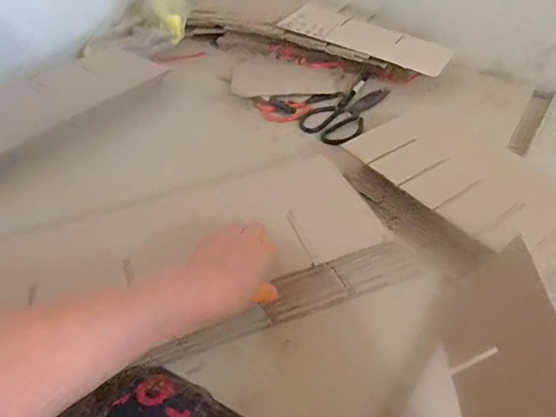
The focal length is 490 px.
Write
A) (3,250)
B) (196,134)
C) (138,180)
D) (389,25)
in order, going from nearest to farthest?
1. (3,250)
2. (138,180)
3. (196,134)
4. (389,25)

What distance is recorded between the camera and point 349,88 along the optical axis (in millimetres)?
883

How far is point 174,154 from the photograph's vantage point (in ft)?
2.482

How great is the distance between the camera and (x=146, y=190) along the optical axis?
650 mm

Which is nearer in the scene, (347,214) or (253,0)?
(347,214)

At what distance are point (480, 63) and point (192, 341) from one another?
75.1 centimetres

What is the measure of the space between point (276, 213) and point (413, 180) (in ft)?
0.601

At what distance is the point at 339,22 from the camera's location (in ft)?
3.117

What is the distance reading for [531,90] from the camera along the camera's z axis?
89.2 centimetres

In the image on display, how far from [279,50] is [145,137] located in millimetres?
355

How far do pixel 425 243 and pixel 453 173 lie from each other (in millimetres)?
106

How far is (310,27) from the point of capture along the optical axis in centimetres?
92.7

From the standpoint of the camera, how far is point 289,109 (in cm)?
84.3

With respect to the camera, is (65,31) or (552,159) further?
(65,31)

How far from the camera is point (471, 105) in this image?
2.687 ft

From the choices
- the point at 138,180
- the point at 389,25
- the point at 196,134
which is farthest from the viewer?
the point at 389,25

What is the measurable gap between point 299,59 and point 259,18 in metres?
0.186

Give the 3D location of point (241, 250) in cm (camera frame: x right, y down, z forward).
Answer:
(-3.2, 3.8, 45.3)

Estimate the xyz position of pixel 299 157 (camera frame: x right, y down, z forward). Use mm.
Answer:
(32, -71, 674)

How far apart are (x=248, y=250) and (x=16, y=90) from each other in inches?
22.88

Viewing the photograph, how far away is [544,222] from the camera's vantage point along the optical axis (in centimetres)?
55.2

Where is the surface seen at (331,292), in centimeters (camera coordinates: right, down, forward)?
(6.1, 9.4, 54.7)
